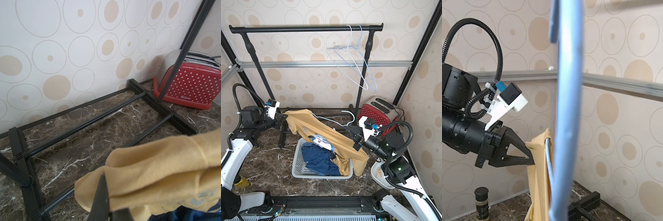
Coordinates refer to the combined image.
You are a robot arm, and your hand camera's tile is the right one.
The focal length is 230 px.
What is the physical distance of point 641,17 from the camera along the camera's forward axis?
26.54 inches

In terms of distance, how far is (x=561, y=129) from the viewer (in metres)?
0.064

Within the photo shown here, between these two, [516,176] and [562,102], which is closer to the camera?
[562,102]

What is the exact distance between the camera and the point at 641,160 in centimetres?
72.8

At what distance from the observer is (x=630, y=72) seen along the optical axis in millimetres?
726

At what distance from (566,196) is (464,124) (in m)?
0.391

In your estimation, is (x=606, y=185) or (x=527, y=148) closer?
(x=527, y=148)

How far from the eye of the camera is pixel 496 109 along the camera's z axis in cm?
42.9

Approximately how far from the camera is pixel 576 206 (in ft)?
2.462

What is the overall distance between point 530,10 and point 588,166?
1.908 feet

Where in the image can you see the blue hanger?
(567, 91)

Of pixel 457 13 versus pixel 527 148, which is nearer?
pixel 527 148

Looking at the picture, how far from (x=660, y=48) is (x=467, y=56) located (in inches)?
22.21

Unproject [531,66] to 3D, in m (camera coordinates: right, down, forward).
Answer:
(-0.074, -0.146, 0.889)

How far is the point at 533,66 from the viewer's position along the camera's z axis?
0.894m

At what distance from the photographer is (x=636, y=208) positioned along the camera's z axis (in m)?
0.759

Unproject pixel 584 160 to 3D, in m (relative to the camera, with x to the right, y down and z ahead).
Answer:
(0.136, 0.197, 0.954)

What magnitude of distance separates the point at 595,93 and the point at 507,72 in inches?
12.66
